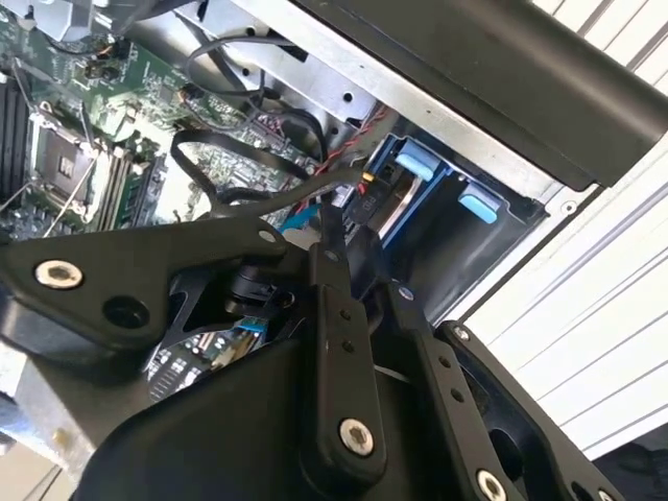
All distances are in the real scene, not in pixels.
Work out how far pixel [190, 264] is from pixel [543, 303]. Tell me briefly. -> Just about 13.1 in.
Please compare pixel [543, 303] and pixel [190, 264] and say which is nearer to the camera. Answer in a sentence. -> Pixel [190, 264] is closer.
From this vantage point, how far off is pixel [366, 408]? Tell me briefly. -> About 2.8 in from the camera.
Please report the distance between the lens and pixel [268, 121]. Answer in a sentence. -> The depth is 12.3 in.
Work out how far pixel [268, 121] is from pixel [366, 408]. Answer in a sentence. -> I get 10.8 in.
Pixel [190, 361] — depth? Answer in a sentence. -> It's roughly 18.0 in from the lens.
